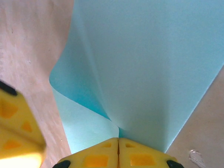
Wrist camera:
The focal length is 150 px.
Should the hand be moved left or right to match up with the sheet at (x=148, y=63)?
Right.
